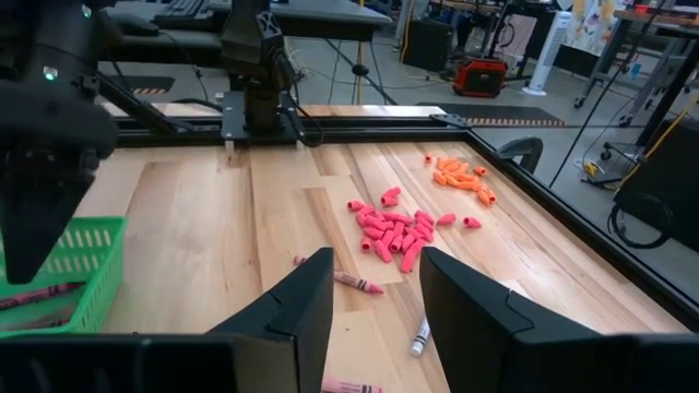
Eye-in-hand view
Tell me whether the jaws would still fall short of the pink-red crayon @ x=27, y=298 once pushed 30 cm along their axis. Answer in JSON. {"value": false}
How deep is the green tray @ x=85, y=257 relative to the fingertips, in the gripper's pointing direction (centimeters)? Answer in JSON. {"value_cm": 16.3}
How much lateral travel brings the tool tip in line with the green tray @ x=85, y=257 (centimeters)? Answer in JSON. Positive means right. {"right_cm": -23.3}
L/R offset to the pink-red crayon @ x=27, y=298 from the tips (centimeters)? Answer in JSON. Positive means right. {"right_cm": -26.5}
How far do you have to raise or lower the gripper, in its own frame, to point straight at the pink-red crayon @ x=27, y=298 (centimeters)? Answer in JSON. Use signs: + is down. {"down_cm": 11.7}
